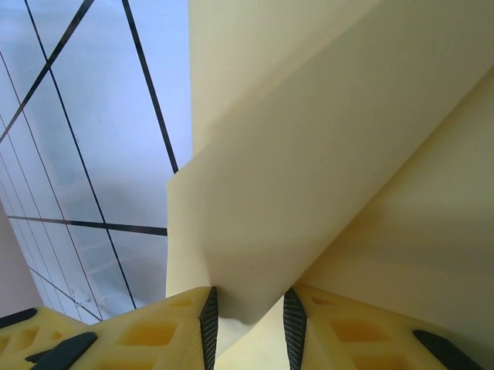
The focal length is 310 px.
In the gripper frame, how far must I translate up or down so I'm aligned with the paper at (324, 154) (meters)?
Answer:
Jog 0.049 m up.
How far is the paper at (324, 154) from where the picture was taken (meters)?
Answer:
Somewhere near 0.067 m.
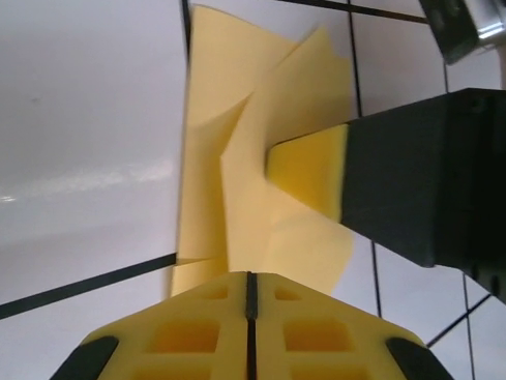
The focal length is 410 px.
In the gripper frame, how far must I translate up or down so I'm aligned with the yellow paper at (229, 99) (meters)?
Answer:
Jog 0.015 m up.
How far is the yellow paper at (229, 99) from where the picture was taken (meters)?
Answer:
Somewhere near 0.163 m.
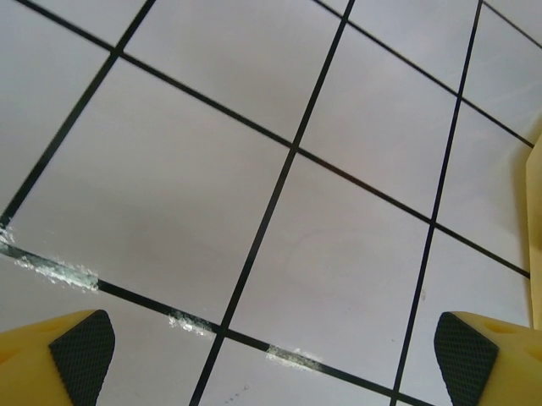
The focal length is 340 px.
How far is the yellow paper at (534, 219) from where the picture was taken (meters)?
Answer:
Somewhere near 0.233 m.
